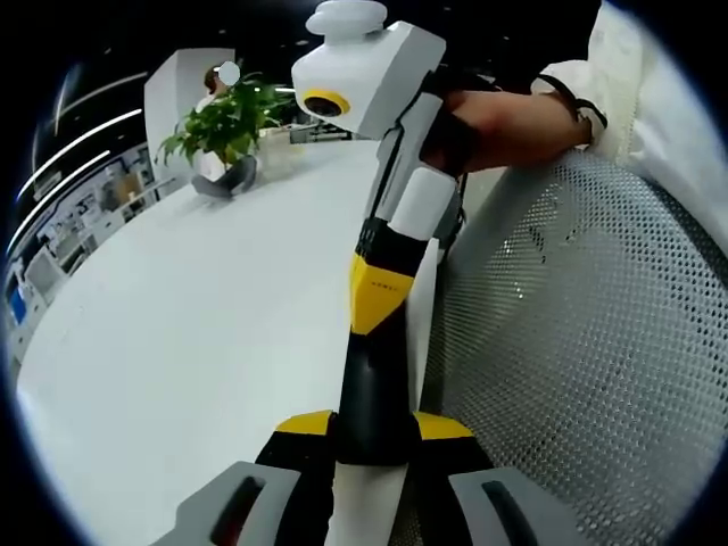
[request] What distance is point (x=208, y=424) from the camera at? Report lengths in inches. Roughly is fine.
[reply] I'd say 4 in.
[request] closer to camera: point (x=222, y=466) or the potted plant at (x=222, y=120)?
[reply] Point (x=222, y=466) is nearer.
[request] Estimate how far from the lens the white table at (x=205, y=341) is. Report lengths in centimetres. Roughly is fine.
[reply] Maybe 16 cm.
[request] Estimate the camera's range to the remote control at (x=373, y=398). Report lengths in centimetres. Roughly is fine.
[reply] It's 11 cm away.
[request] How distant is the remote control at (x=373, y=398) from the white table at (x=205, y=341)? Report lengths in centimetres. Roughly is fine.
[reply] About 15 cm apart.
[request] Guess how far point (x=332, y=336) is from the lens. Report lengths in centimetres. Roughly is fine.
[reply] Approximately 17 cm.
